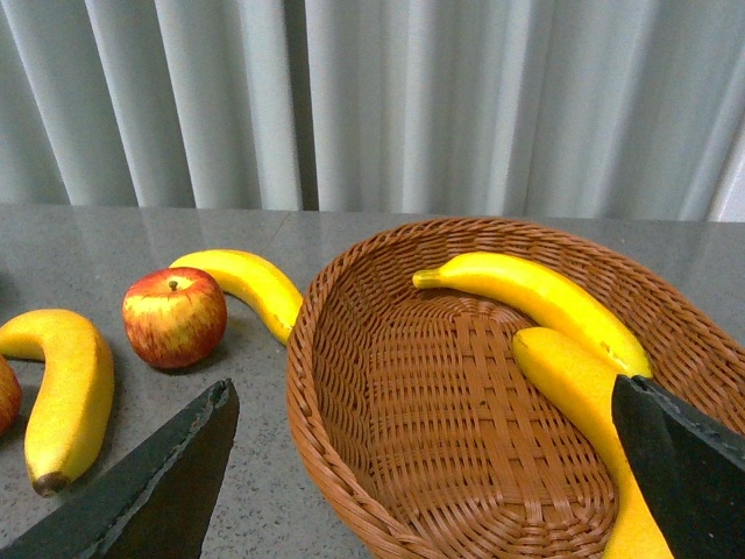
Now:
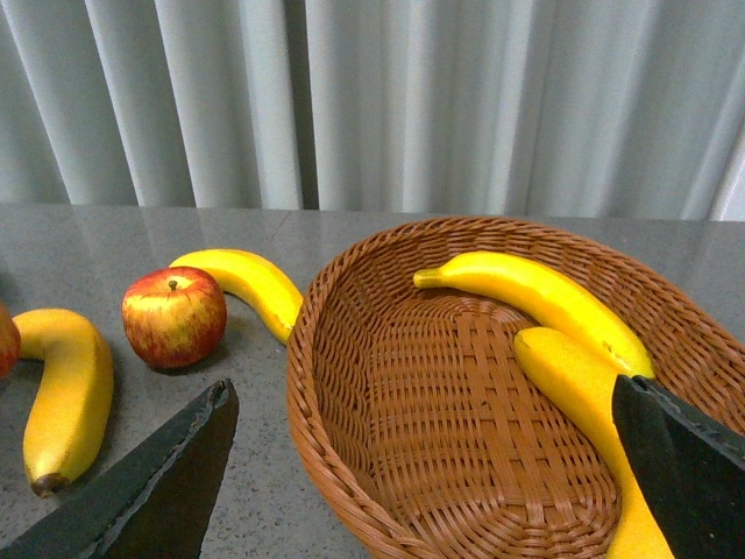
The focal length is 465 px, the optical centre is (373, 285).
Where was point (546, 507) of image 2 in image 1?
[544, 505]
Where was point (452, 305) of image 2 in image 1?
[451, 306]
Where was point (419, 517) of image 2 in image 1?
[418, 516]
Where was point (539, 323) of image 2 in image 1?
[537, 323]
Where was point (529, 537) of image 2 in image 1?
[527, 535]
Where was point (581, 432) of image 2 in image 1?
[579, 431]
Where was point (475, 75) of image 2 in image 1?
[474, 76]
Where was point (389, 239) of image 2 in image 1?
[388, 239]
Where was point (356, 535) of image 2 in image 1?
[356, 532]
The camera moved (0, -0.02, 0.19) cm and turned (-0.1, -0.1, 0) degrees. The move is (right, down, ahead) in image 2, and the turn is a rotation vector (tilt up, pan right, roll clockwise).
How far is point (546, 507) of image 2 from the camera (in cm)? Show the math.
Match in image 1: (544, 505)
Lens distortion: small
With the camera's turn undone = (544, 505) rotated by (0.1, 0.1, 0) degrees = (545, 504)
Shift in y = 504 − 507 = -3 px, too small to triangulate
Depth by eye ≈ 23.8 cm
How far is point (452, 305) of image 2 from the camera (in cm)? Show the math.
Match in image 1: (451, 306)
Lens distortion: small
With the camera's turn undone = (451, 306) rotated by (0.1, 0.1, 0) degrees = (452, 305)
Shift in x = 452 − 452 = 0 px, too small to triangulate
Depth by eye ≈ 39.7 cm
